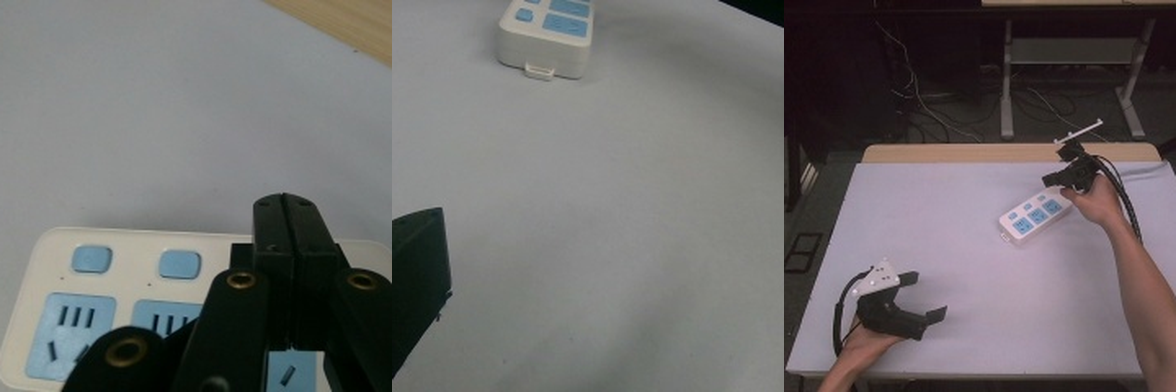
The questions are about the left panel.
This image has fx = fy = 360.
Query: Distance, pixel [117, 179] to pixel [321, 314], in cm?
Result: 16.7 cm
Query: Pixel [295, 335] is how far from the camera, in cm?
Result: 7.7 cm
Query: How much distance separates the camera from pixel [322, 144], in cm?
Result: 19.3 cm
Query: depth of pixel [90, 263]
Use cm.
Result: 16.9 cm
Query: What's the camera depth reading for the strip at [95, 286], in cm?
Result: 16.4 cm
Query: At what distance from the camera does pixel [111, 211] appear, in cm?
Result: 21.2 cm
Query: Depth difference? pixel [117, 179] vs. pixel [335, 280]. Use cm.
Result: 15.1 cm
